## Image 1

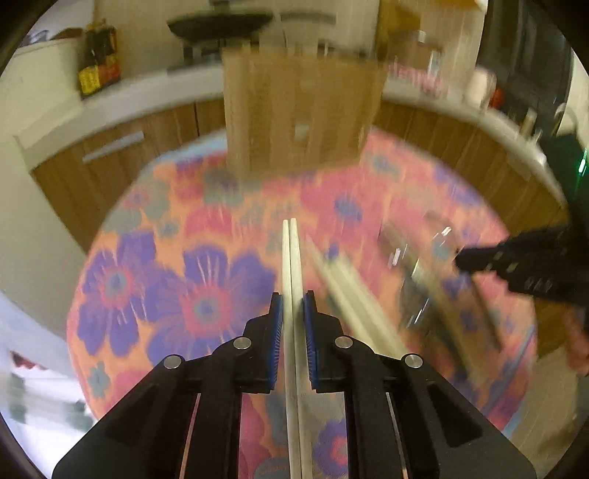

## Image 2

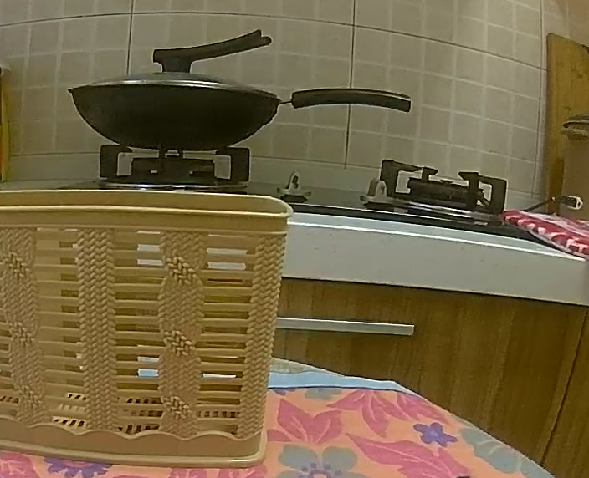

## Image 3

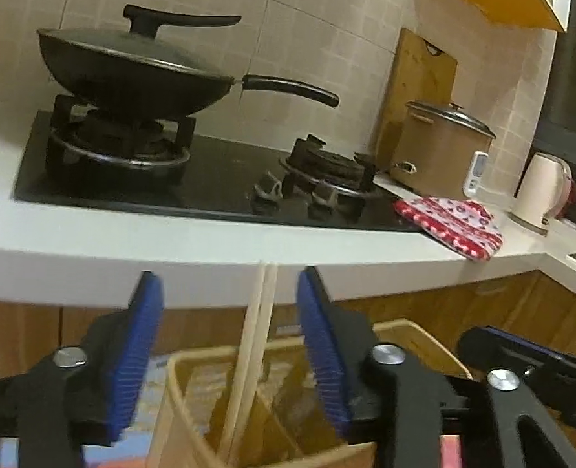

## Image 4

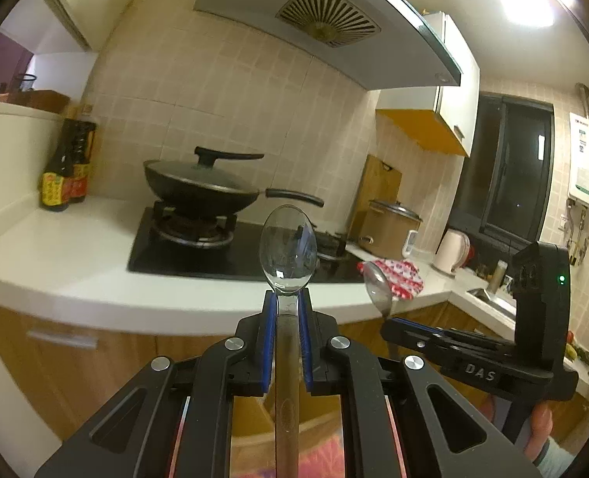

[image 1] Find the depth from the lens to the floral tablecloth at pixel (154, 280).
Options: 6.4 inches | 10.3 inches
6.4 inches

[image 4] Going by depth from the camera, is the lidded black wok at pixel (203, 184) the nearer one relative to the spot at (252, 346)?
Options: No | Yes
No

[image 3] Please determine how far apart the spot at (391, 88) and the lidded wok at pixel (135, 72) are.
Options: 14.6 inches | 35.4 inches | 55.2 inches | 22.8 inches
35.4 inches

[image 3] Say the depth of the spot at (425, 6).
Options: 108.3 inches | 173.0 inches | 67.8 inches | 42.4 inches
42.4 inches

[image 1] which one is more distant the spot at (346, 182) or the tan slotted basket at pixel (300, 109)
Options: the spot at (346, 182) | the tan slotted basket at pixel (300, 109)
the spot at (346, 182)

